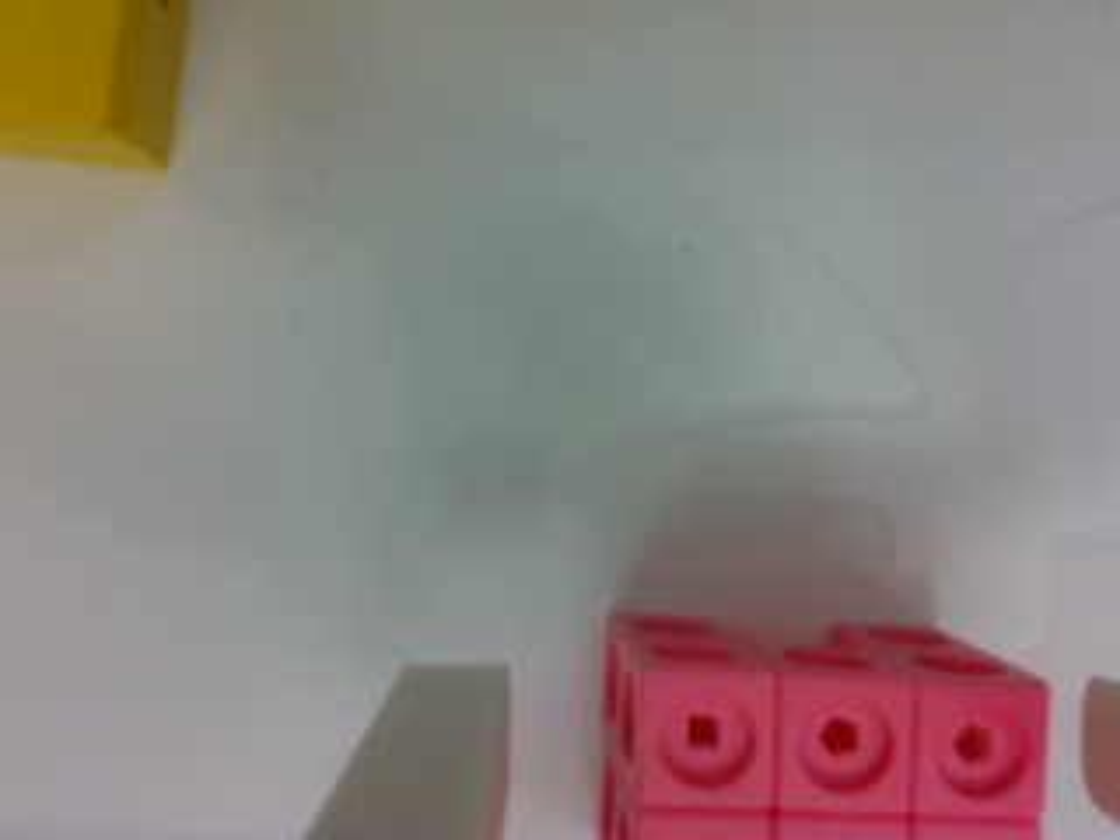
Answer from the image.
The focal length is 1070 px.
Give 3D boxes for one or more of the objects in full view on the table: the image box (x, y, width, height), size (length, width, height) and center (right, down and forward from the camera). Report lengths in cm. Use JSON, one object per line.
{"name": "pink cube block", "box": [606, 616, 171, 196], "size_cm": [2.1, 2.1, 4.0], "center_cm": [1.9, 4.4, 17.0]}
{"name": "pink cube block", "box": [892, 654, 158, 165], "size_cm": [2.0, 1.9, 4.0], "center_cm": [5.8, 4.6, 17.3]}

